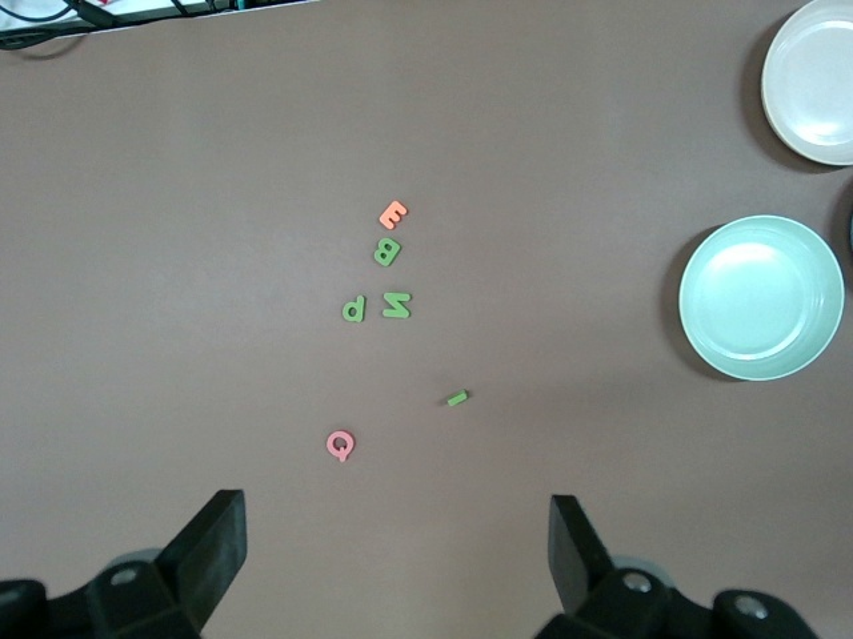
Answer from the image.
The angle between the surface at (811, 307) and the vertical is 62 degrees.
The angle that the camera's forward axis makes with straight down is 2 degrees.
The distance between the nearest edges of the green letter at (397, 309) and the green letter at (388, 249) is 1.4 inches.
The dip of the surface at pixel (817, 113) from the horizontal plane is 0 degrees.
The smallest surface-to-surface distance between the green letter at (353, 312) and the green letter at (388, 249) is 1.8 inches.
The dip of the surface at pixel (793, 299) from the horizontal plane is 3 degrees.
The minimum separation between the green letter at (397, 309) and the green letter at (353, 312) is 0.9 inches.
